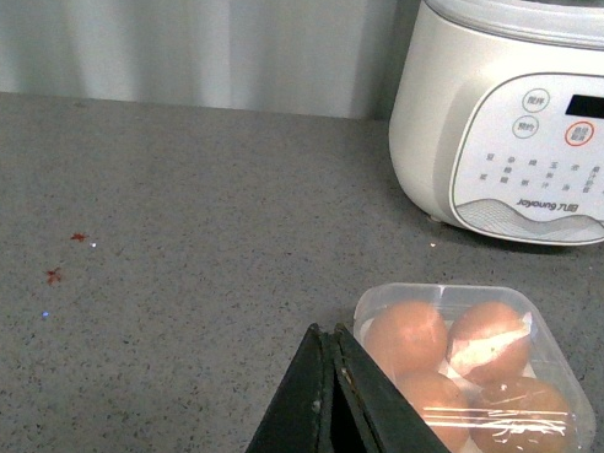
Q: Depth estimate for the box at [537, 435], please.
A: Around 20.2 cm.
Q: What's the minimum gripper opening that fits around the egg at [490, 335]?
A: 3.7 cm, roughly.
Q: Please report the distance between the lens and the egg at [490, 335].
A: About 24.4 cm from the camera.
